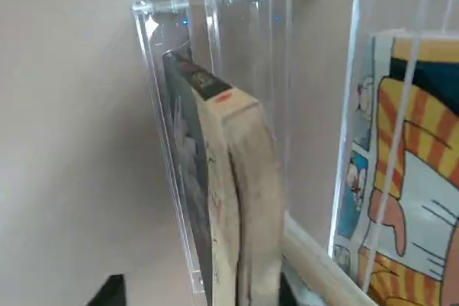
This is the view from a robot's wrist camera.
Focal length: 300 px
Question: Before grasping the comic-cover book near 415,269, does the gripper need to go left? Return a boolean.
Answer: false

